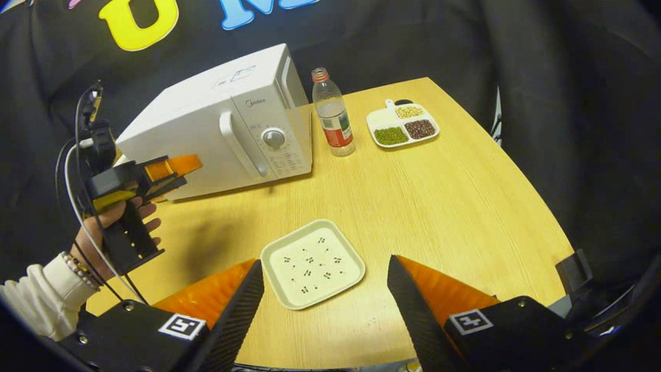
The 3D distance between the bottle at (334, 122) and the point at (239, 0) comes to 52 cm.
The camera's distance to the microwave at (228, 122) comes out to 38 cm.
Between the bottle at (334, 122) and the point at (494, 97), the one that lies farther from the camera is the point at (494, 97).
The camera is separated from the point at (410, 125) by 53 cm.
The point at (418, 73) sits 70 cm from the camera.
The photo places the point at (239, 0) at a depth of 48 cm.
